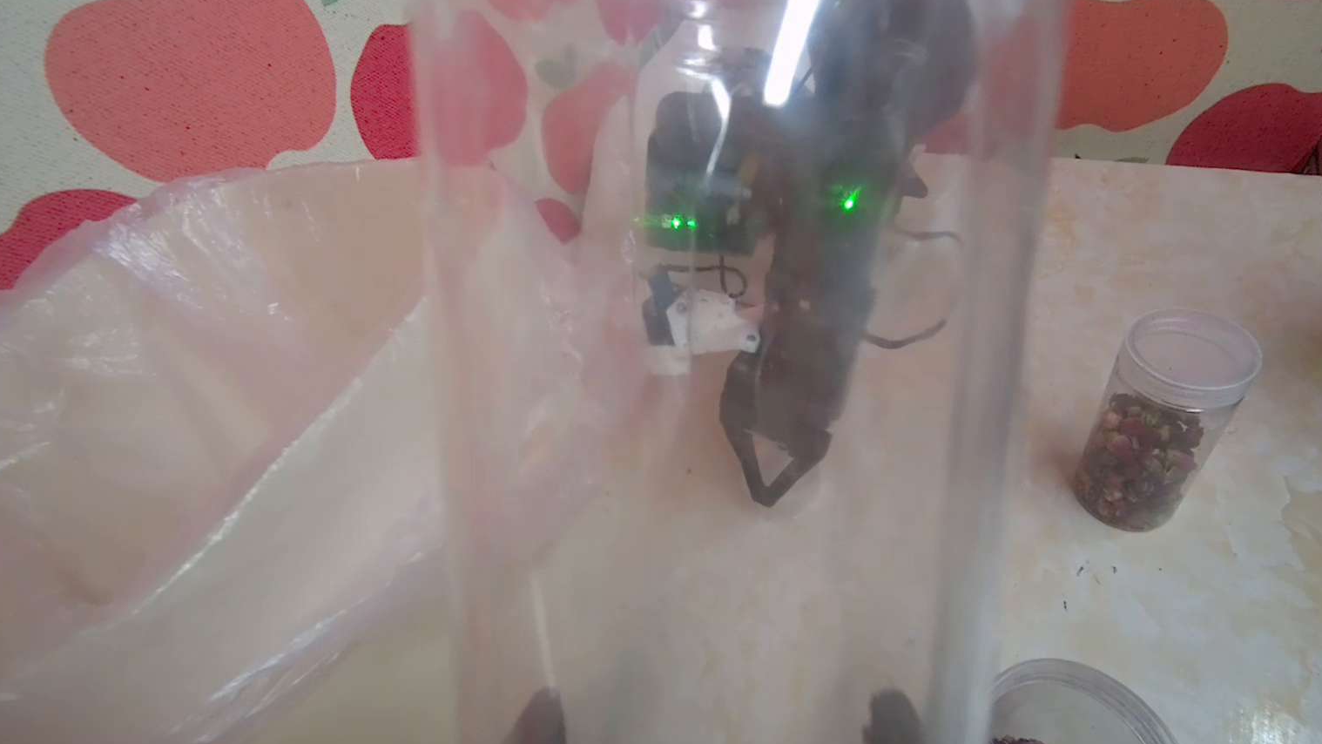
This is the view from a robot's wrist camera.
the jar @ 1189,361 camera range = 28.4 cm.
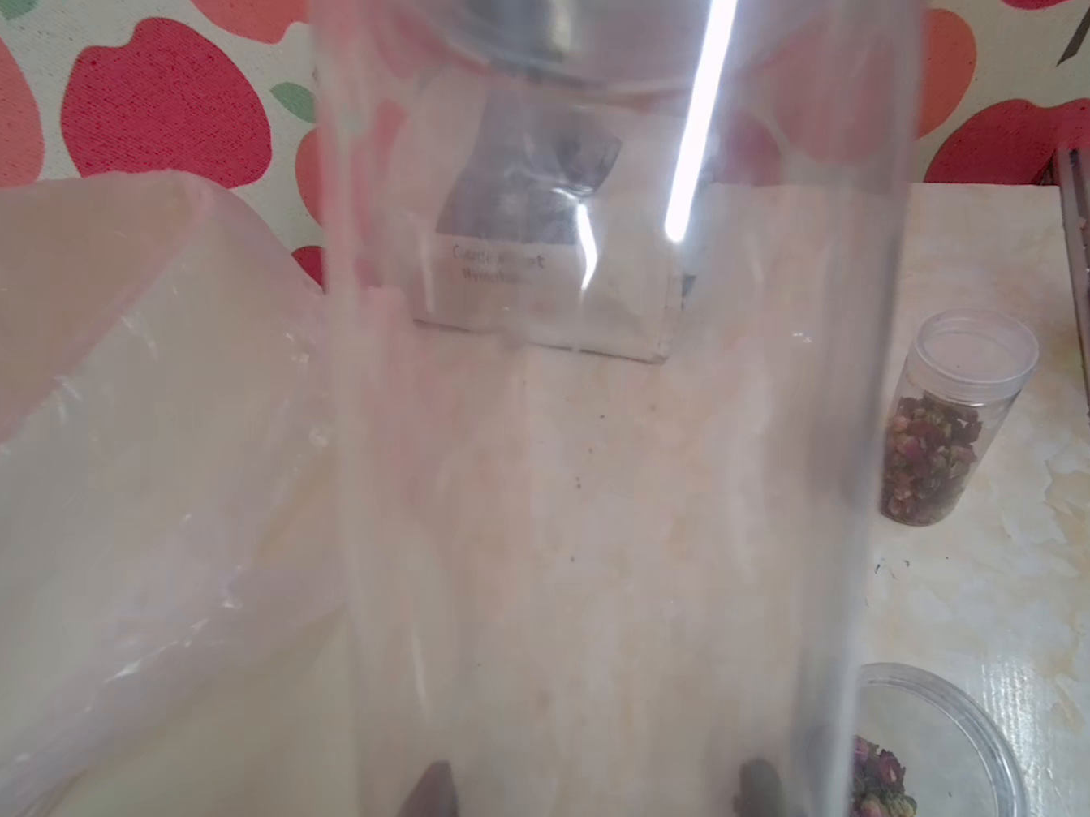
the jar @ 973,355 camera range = 27.4 cm.
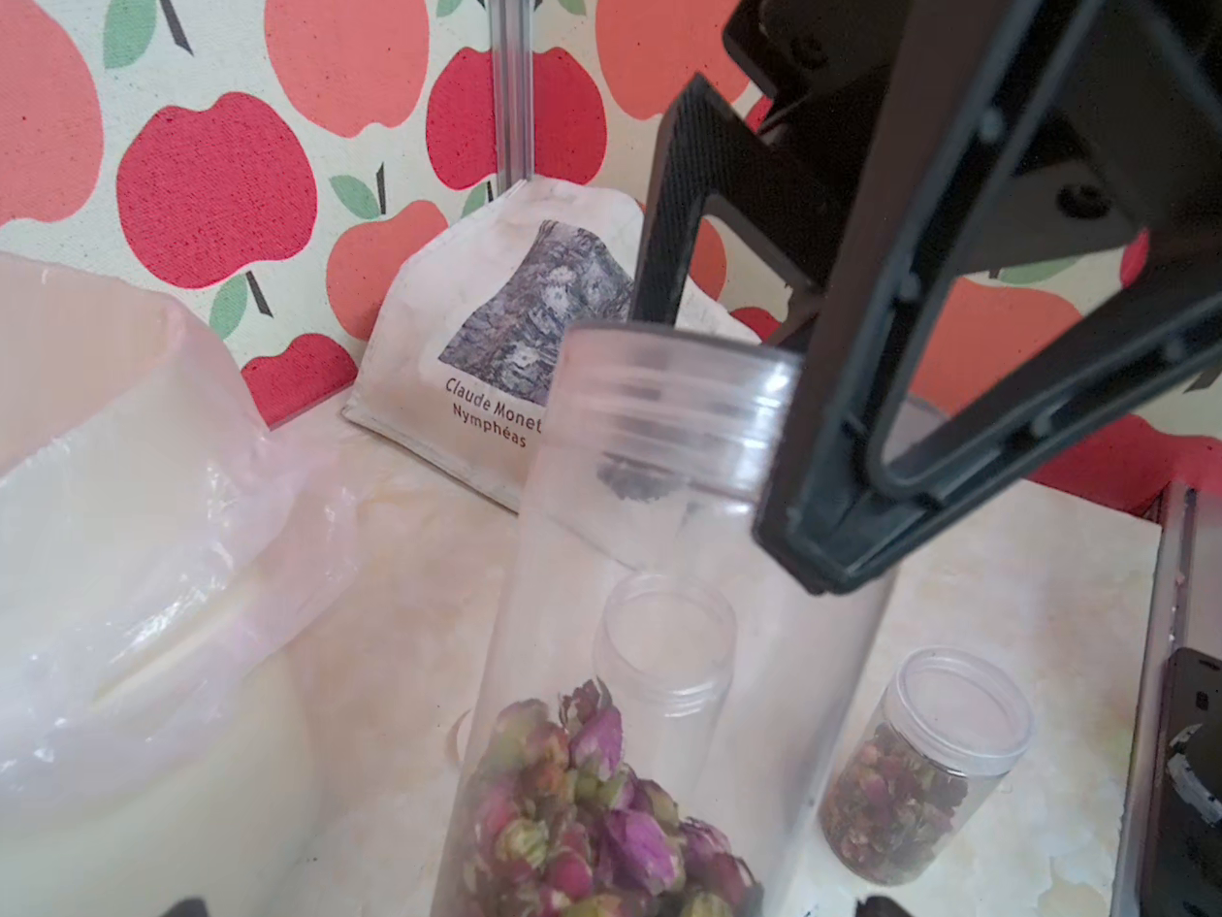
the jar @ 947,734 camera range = 27.2 cm.
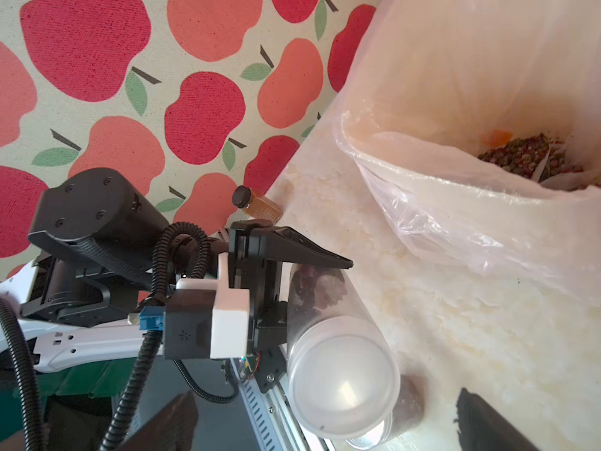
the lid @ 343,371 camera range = 13.3 cm.
